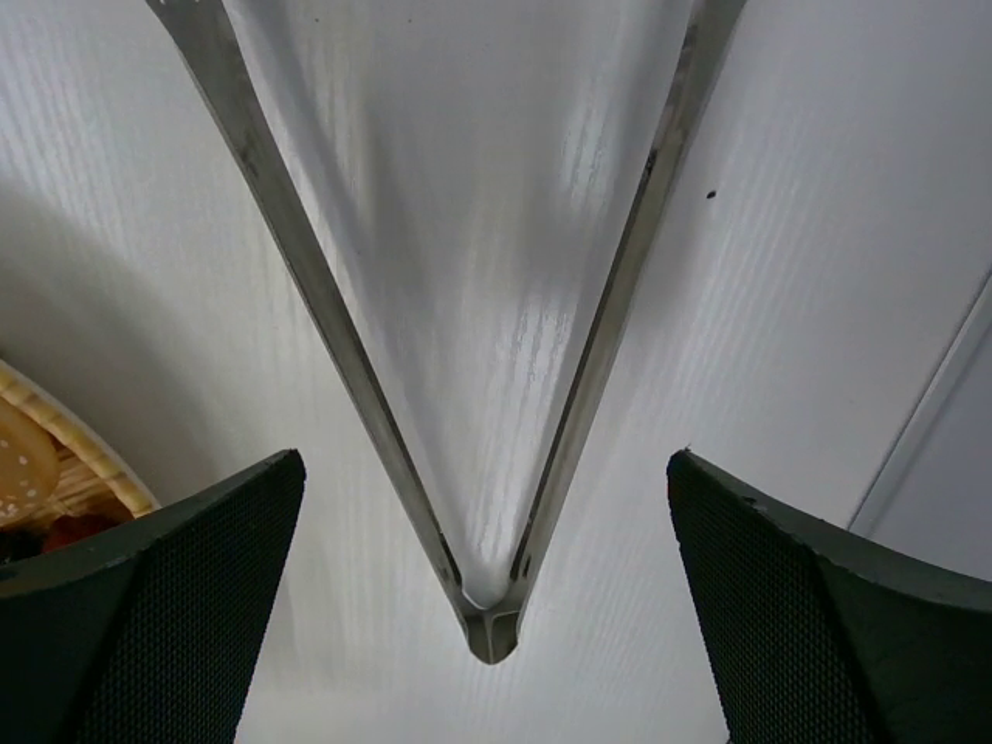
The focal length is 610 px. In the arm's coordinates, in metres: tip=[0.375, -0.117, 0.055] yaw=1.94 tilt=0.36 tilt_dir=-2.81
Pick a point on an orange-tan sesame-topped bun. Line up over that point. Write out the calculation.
Orange-tan sesame-topped bun: pixel (28, 461)
Where the gripper would land: (480, 376)
Error right in the picture ≈ -0.127 m
Error up in the picture ≈ -0.016 m
Picture right, in the arm's axes = (cos(yaw), sin(yaw)) = (cos(1.94), sin(1.94)) = (-0.361, 0.933)
Picture up, in the arm's axes = (-sin(yaw), cos(yaw)) = (-0.933, -0.361)
Move = error right × picture right + error up × picture up = -0.127 × (-0.361, 0.933) + (-0.016) × (-0.933, -0.361) = (0.061, -0.113) m
Target = tip + move = (0.375, -0.117) + (0.061, -0.113) = (0.436, -0.230) m
Length of the move = √(0.061² + (-0.113)²) = 0.128 m
Lined up already (within 0.02 m)? 0.128 ≥ 0.02, so no
